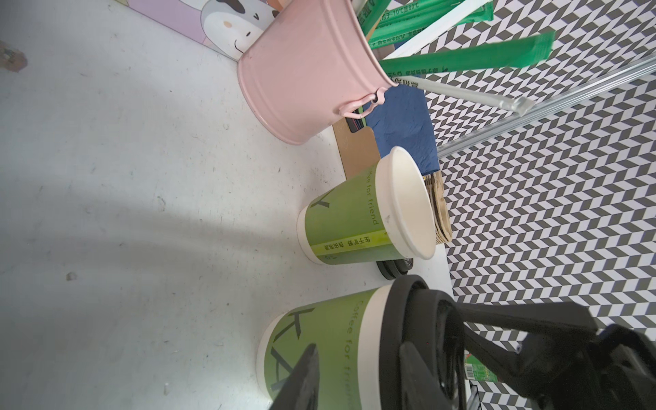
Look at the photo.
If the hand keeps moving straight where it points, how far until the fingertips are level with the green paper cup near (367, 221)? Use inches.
About 4in, forward only.

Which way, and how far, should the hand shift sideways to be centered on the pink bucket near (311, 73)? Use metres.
0.03m to the left, more or less.

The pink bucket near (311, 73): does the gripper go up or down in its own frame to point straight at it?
Move up.

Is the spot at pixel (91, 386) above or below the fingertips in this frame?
In the frame, the spot at pixel (91, 386) is below the fingertips.

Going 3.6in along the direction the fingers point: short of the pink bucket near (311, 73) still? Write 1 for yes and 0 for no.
1

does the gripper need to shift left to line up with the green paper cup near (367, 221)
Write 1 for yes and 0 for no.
0

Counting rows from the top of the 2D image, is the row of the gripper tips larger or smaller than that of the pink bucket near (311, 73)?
The row number is larger for the gripper tips.

